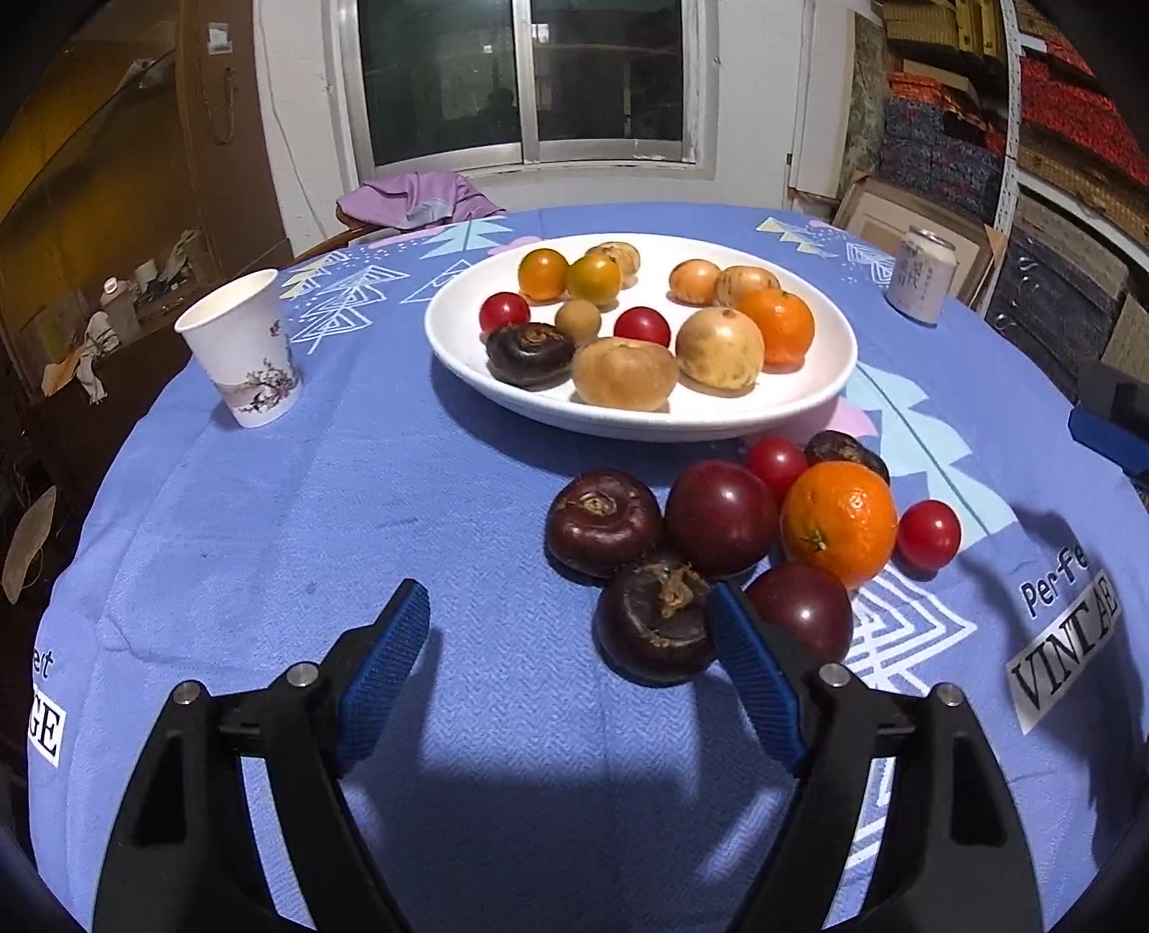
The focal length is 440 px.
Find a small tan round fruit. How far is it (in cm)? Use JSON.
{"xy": [612, 370], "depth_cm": 17.7}
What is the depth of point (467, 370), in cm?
18.2
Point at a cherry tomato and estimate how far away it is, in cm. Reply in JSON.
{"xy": [927, 530], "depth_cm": 13.2}
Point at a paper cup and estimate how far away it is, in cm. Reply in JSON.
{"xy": [237, 335], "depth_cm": 18.6}
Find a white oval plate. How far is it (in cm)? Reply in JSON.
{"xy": [780, 390], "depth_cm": 21.4}
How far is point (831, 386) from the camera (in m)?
0.168
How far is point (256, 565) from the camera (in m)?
0.156
